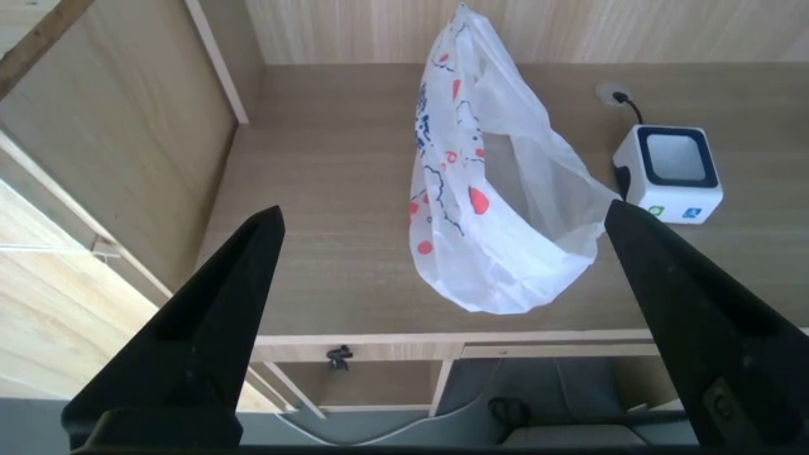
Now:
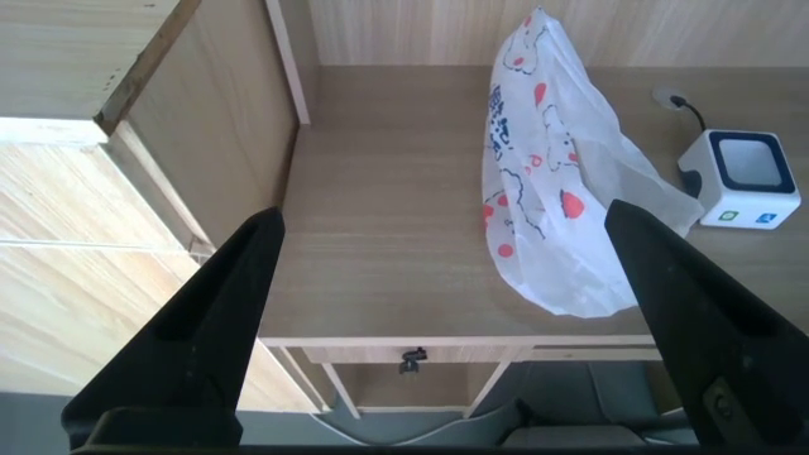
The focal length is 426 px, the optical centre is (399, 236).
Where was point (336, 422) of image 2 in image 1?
[302, 422]
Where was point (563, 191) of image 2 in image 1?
[470, 187]
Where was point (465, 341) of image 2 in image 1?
[385, 338]
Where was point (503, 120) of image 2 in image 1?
[425, 117]
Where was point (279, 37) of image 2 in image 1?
[204, 36]
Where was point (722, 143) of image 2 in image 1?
[649, 138]
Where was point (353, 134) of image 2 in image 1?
[291, 133]
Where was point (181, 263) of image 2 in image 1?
[87, 263]
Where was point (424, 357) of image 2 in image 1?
[349, 355]
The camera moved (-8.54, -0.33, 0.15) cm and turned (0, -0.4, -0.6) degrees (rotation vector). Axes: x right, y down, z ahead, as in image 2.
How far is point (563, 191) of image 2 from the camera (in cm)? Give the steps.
In image 1: (470, 187)
Lens distortion: small
With the camera's turn undone = (470, 187) rotated by (0, 0.4, 0.6) degrees = (474, 188)
Parallax in x = 474 - 563 = -89 px
Pixels from centre = 474 - 399 = 75 px
Depth = (focal length × move right - pixels from centre × move ahead) / parallax = (426 × (-8.54) - 75 × 0.15) / (-89) = (-3638.04 - 11.25) / (-89) = -3649.29 / (-89) = 41.0 cm
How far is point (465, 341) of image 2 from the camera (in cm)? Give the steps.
In image 1: (385, 338)
Lens distortion: small
With the camera's turn undone = (385, 338) rotated by (0, 0.4, 0.6) degrees = (387, 338)
Parallax in x = 387 - 465 = -78 px
Pixels from centre = 387 - 399 = -12 px
Depth = (focal length × move right - pixels from centre × move ahead) / parallax = (426 × (-8.54) - (-12) × 0.15) / (-78) = (-3638.04 - (-1.8)) / (-78) = -3636.24 / (-78) = 46.6 cm
